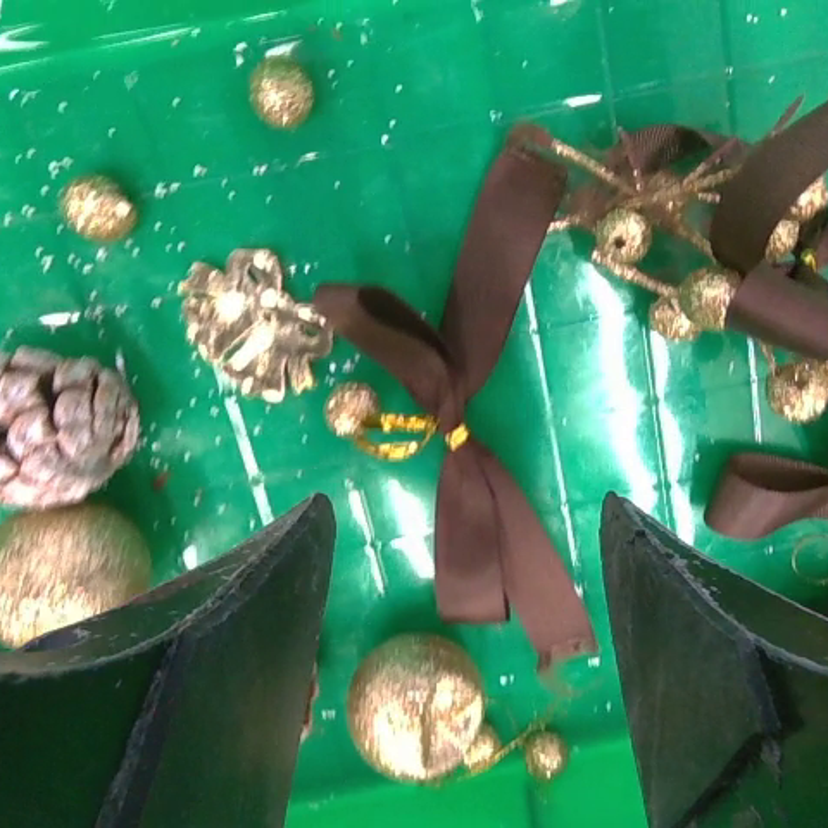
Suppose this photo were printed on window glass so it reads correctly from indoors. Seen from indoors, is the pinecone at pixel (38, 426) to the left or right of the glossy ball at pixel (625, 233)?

left

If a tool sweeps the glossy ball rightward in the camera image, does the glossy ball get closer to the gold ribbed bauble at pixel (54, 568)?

no

